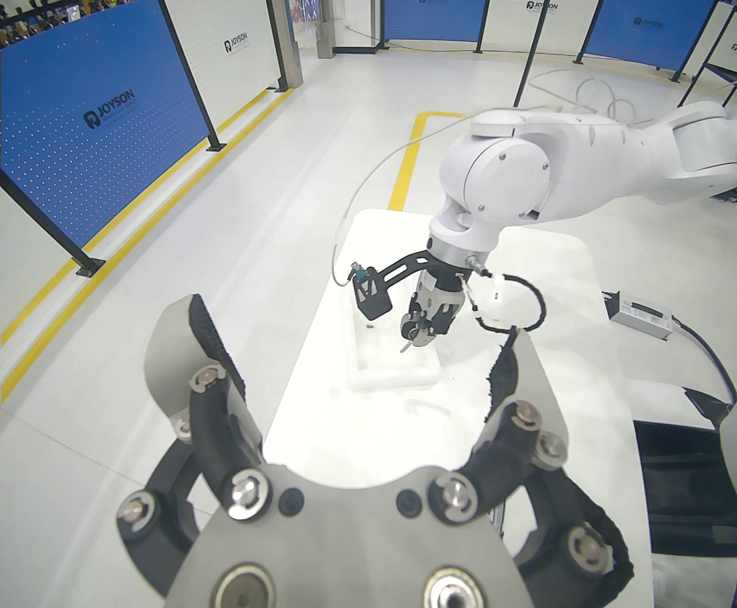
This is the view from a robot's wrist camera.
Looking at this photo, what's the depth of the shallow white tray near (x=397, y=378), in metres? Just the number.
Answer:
0.47
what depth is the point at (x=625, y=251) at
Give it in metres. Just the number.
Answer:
1.49
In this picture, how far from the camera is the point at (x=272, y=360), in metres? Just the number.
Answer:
1.22
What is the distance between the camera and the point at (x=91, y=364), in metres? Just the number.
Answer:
1.25
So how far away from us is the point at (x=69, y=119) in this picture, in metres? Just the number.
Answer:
1.34
